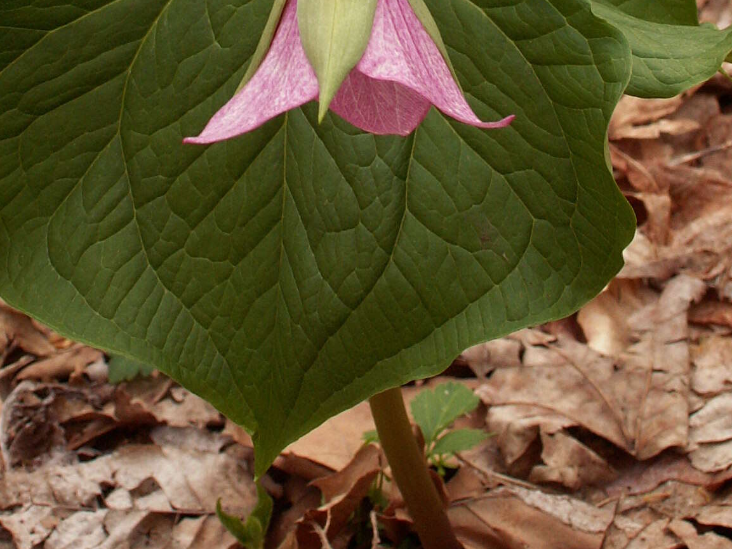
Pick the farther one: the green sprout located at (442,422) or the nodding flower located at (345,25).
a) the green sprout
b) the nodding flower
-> a
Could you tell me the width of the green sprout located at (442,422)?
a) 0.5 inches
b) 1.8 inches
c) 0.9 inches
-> c
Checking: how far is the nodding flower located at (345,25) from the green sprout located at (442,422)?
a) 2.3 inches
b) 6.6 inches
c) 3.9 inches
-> b
